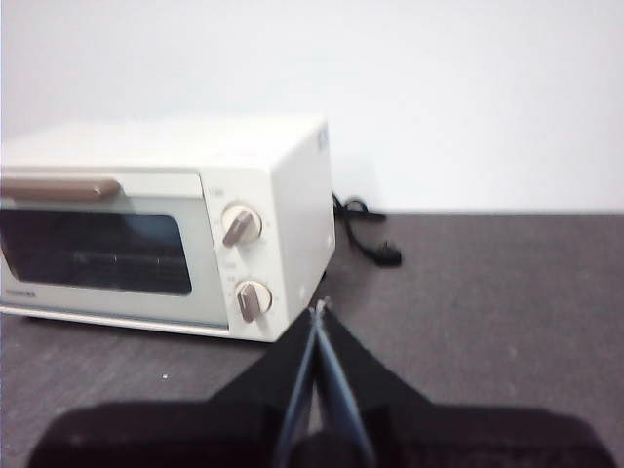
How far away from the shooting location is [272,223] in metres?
0.376

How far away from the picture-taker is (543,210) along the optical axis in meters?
0.735

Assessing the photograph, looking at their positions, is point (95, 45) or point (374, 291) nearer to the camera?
point (374, 291)

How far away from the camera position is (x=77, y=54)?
2.531ft

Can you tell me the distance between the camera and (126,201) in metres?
0.402

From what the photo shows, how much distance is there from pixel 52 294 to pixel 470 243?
550 mm

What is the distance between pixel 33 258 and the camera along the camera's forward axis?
1.571ft

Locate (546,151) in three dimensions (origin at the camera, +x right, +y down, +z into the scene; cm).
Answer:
(35.5, -12.7, 69.2)

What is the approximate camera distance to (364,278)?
0.585 metres

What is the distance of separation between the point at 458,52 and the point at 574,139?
224mm

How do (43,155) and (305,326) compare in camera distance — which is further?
(43,155)

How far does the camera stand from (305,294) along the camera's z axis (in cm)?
46.8

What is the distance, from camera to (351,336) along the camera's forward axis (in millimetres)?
106

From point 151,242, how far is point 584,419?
1.338 feet

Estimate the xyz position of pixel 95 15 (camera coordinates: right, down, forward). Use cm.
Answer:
(-37.5, -36.4, 73.7)

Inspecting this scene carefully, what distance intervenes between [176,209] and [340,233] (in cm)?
36.7

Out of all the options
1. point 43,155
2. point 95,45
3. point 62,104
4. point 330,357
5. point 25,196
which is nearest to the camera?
point 330,357

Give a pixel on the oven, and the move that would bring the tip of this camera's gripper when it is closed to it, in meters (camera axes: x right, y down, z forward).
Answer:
[166,224], offset (-0.142, -0.033, 0.273)
